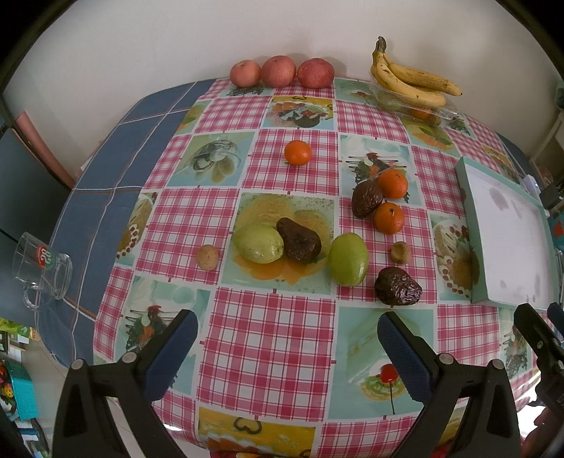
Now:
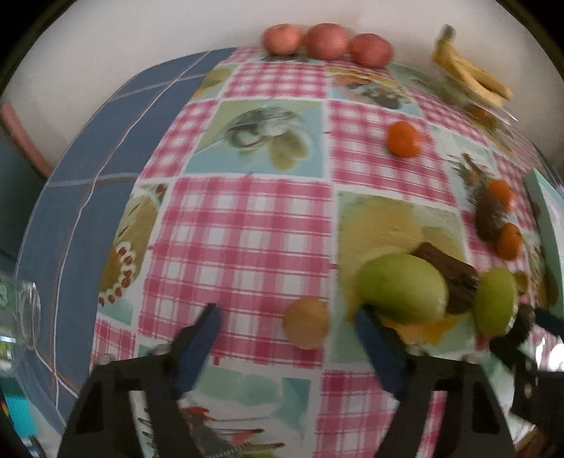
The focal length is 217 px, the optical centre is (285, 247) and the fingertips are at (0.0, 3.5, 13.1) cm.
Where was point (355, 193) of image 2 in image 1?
[252, 193]
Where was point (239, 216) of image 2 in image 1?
[190, 209]
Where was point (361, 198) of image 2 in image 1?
[255, 195]
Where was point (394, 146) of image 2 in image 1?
[289, 158]
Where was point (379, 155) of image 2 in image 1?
[280, 166]
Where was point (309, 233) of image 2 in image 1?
[221, 216]
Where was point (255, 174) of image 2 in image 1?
[201, 186]
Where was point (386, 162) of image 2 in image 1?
[283, 171]
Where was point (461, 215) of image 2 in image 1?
[340, 201]
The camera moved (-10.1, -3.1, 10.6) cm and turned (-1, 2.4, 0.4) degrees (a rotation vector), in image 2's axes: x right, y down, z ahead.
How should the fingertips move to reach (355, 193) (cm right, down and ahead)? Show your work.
In image 1: (252, 193)
Lens distortion: small
With the camera's turn undone = (252, 193) rotated by (1, -2.4, -0.4) degrees = (242, 189)
Disparity in x = 242 − 355 = -113 px
Pixels from centre = 242 − 285 = -43 px
Depth = (focal length × move right − pixels from centre × move ahead) / disparity = (217 × (-10.1) − (-43) × 10.6) / (-113) = (-2191.7 − (-455.8)) / (-113) = -1735.9 / (-113) = 15.4 cm
Right of the camera ≈ 5.2 cm
Down from the camera ≈ -4.1 cm
From the fingertips = (right, down, depth) − fingertips = (5.2, -4.1, 15.4) − (0.0, 3.5, 13.1) = (5.2, -7.6, 2.3) cm
Would closing now pinch that exact spot? no
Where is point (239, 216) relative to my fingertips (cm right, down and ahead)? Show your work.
In image 1: (190, 209)
Lens distortion: too large to triangulate
Depth ≈ 14.1 cm
Right of the camera = (x − centre x) × depth / focal length = (239 − 285) × 14.1 / 217 = -3.0 cm
Down from the camera = (y − centre y) × depth / focal length = (216 − 247) × 14.1 / 217 = -2.0 cm
From the fingertips = (right, down, depth) − fingertips = (-3.0, -2.0, 14.1) − (0.0, 3.5, 13.1) = (-3.0, -5.5, 1.0) cm
Would closing now pinch that exact spot? no
